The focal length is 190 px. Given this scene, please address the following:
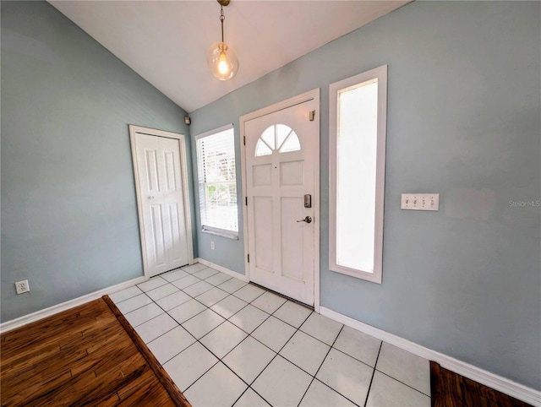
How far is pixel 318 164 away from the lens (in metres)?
1.75

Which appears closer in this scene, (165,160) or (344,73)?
(344,73)

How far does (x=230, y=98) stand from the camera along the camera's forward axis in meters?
2.45

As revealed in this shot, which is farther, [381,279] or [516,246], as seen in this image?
[381,279]

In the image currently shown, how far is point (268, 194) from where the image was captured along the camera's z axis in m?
2.18

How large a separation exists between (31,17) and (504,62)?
151 inches

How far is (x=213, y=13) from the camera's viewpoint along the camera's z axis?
65.0 inches

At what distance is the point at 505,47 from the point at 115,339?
3.42m

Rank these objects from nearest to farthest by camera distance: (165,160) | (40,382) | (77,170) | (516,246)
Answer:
(516,246), (40,382), (77,170), (165,160)

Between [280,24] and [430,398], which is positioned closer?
[430,398]

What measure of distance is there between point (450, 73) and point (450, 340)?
5.79 ft

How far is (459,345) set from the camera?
1277 mm

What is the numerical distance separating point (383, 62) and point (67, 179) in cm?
320

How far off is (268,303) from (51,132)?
2882 millimetres

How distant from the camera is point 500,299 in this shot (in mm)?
1150

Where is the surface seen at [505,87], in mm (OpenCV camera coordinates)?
(1319, -654, 1068)

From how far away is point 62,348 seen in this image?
5.22ft

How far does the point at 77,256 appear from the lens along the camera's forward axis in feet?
7.06

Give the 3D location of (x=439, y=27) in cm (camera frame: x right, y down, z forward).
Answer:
(107, -111, 120)

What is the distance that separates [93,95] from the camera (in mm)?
2189

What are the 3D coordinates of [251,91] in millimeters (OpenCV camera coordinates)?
(-222, -1308, 2219)

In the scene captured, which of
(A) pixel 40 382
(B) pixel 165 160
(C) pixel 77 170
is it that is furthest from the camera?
(B) pixel 165 160

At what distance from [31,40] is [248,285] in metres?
3.39
